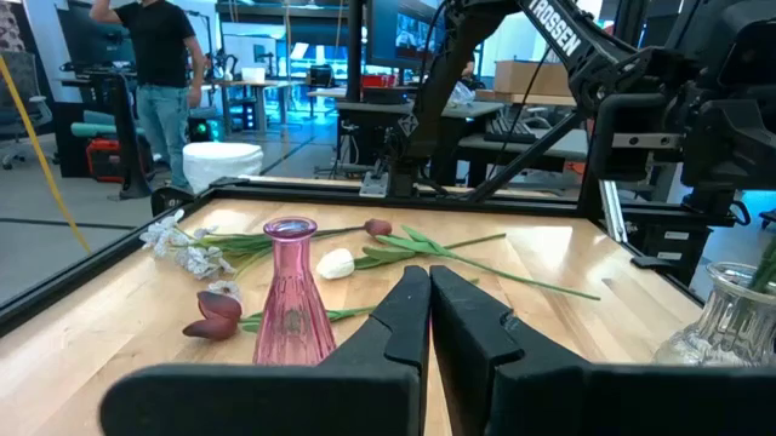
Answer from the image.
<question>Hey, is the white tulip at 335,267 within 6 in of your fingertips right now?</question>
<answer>no</answer>
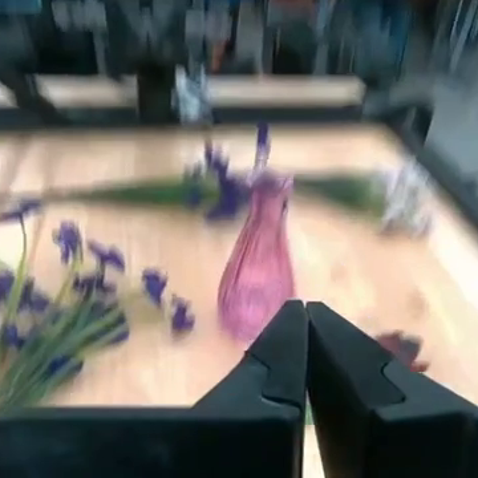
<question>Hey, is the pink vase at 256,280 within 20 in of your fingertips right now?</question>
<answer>yes</answer>
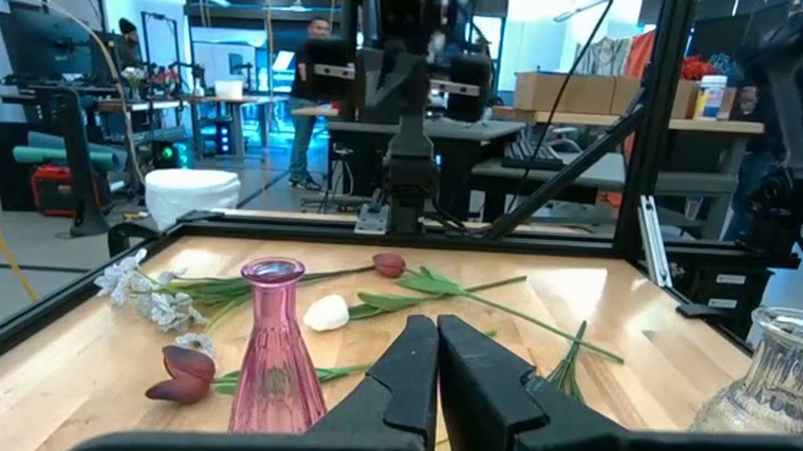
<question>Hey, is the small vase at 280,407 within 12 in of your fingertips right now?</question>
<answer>yes</answer>
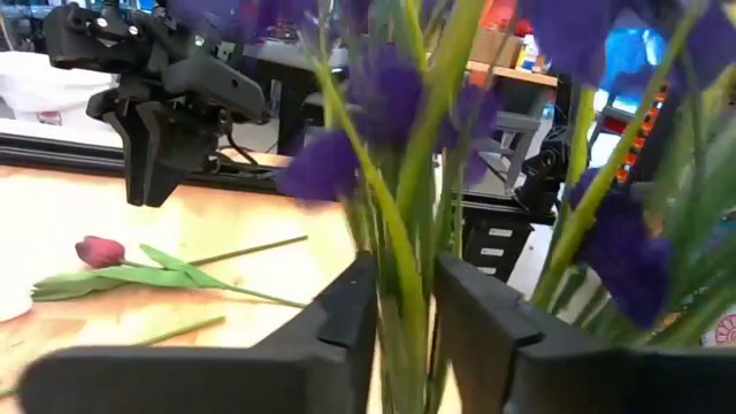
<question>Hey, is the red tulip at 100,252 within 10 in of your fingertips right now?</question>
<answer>no</answer>
